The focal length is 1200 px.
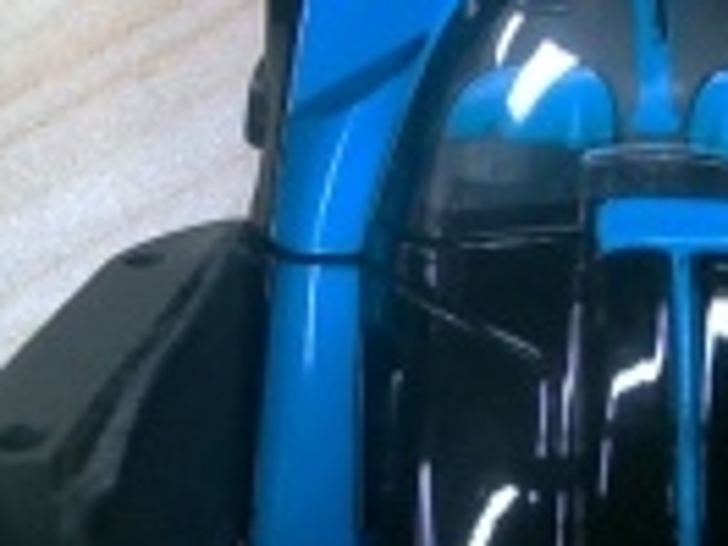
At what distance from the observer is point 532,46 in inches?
3.37

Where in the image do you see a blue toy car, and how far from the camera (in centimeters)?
(648, 245), 7.7 centimeters

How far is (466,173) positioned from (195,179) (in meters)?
0.047

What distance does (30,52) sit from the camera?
0.130 m

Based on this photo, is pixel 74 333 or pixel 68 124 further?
pixel 68 124

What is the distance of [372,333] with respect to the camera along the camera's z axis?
84 millimetres

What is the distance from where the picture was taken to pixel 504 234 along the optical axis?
0.270 feet

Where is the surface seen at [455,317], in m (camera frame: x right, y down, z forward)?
(0.006, 0.003, 0.082)

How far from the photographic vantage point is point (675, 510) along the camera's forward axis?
75 millimetres

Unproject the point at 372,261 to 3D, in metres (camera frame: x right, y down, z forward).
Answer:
(0.001, -0.001, 0.085)

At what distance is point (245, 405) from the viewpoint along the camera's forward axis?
8.6 centimetres

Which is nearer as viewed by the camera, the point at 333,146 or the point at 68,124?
the point at 333,146

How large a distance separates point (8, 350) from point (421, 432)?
2.21 inches

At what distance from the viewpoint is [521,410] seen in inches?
3.12

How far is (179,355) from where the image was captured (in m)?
0.076

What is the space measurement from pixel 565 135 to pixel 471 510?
2.7 cm

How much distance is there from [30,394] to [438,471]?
26 millimetres
